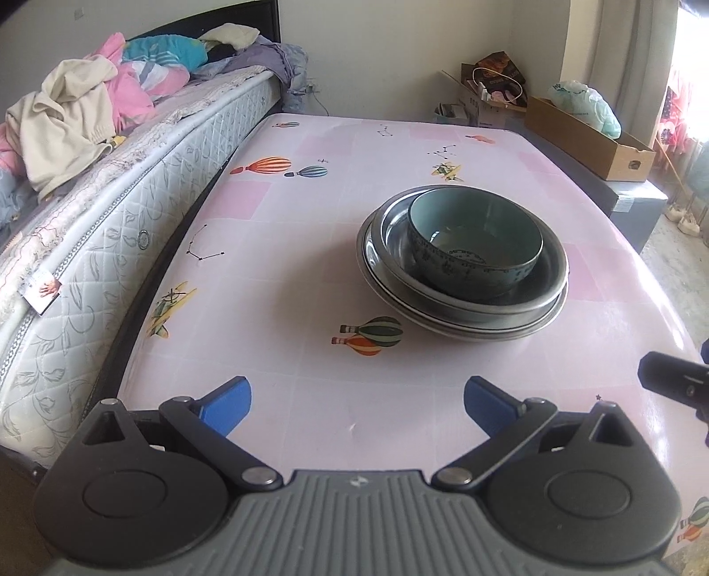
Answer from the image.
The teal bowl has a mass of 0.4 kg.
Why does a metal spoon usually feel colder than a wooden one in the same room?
Metal conducts heat away from your hand faster than wood does.
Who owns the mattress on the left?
The photo can't show who owns the mattress.
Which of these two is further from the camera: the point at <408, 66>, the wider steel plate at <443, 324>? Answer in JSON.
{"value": "point at <408, 66>"}
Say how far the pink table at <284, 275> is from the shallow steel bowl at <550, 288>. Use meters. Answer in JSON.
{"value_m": 0.238}
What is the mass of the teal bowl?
0.4 kg
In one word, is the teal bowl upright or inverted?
Upright
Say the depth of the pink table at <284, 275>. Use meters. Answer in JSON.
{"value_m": 0.314}
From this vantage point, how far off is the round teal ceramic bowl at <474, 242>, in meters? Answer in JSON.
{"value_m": 0.291}
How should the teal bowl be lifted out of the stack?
Gently, by its rim
